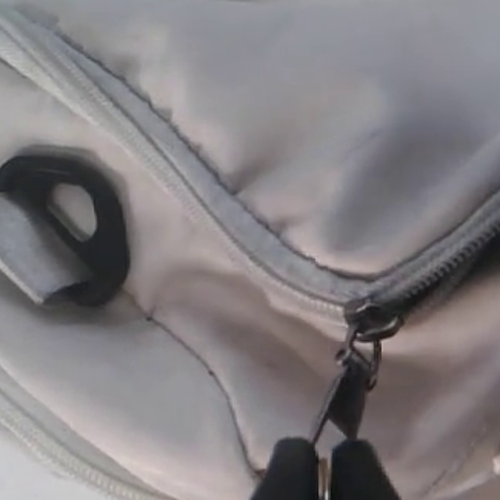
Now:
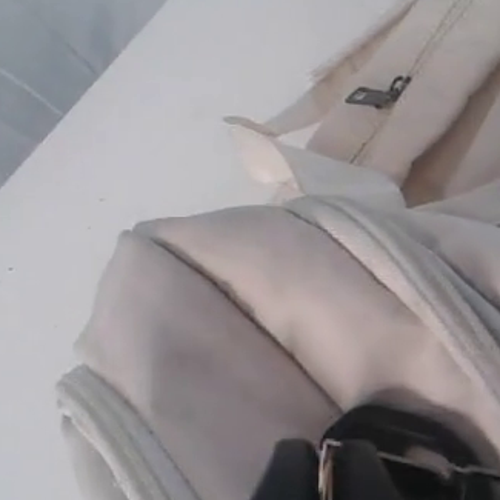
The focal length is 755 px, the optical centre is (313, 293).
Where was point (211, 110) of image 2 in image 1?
out of view
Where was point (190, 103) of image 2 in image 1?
out of view
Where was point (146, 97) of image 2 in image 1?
out of view
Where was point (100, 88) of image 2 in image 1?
out of view
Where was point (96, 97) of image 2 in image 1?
out of view
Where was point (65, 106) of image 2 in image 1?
out of view
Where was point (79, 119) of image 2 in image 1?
out of view
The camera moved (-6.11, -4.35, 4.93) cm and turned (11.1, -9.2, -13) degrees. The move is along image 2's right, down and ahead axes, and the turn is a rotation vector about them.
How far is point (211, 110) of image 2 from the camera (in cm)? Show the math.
Same point in image 1: out of view, so can't triangulate
Depth by eye ≈ 52.4 cm
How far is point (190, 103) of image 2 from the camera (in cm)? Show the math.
Same point in image 1: out of view, so can't triangulate
Depth by eye ≈ 53.7 cm
